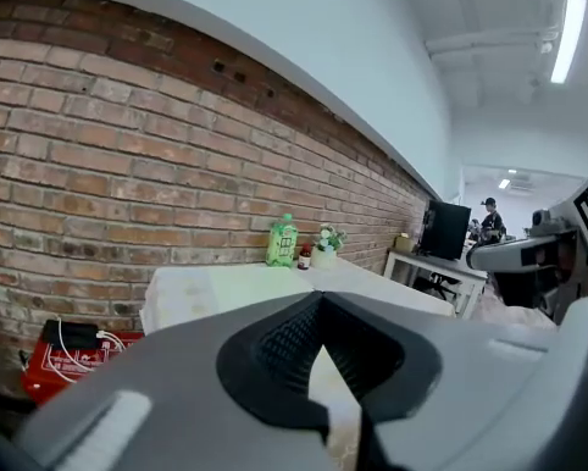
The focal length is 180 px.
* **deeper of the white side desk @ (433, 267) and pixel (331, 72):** the white side desk @ (433, 267)
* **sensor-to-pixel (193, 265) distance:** 57 cm
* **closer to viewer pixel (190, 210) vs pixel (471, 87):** pixel (190, 210)
